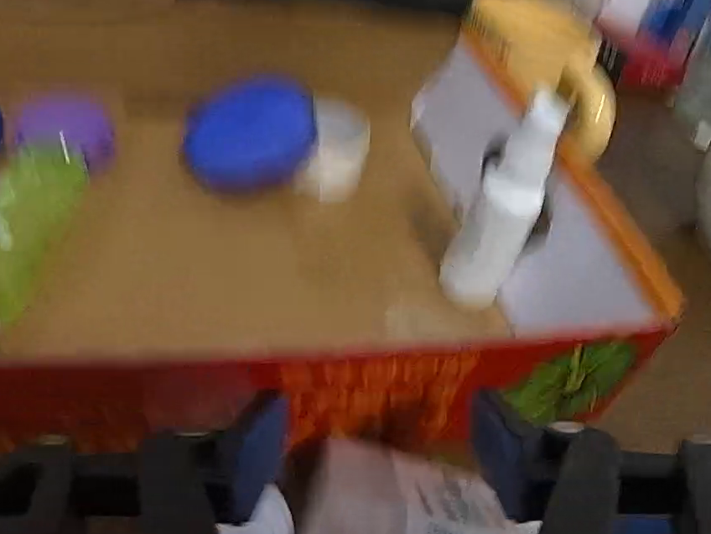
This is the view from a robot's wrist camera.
<question>A point further along the ray from the blue lid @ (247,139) past the translucent white bottle @ (490,242) lies on which side of the translucent white bottle @ (490,242), right or left?
a) right b) left</question>
<answer>a) right</answer>
<question>Suppose the wrist-camera picture is spun 180 degrees. Of the blue lid or the translucent white bottle @ (490,242), which ends up closer to the image's top?
a) the translucent white bottle b) the blue lid</question>
<answer>a) the translucent white bottle</answer>
<question>Would panning the wrist camera slightly right bring the blue lid nearer the image centre?
a) yes b) no</question>
<answer>b) no</answer>
<question>Would the translucent white bottle @ (490,242) have a bigger row number than the blue lid in an image array where row 0 is the top?
a) yes b) no</question>
<answer>a) yes</answer>
